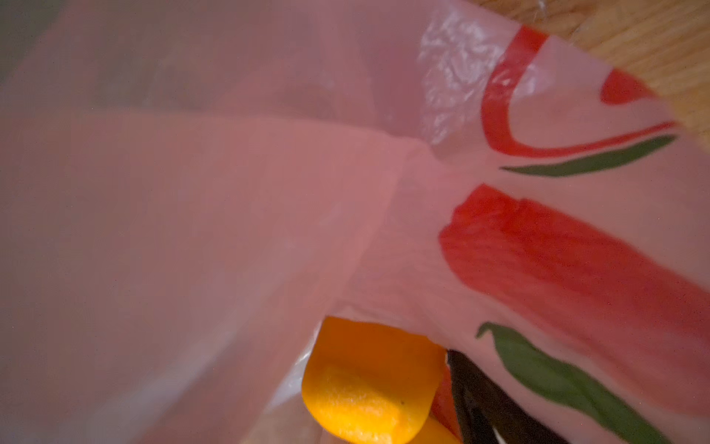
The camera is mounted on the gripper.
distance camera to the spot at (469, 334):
13 cm.
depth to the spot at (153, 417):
16 cm.
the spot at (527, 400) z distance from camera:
13 cm.
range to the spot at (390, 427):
9 cm.
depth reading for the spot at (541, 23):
12 cm.
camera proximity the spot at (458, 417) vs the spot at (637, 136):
The spot at (458, 417).
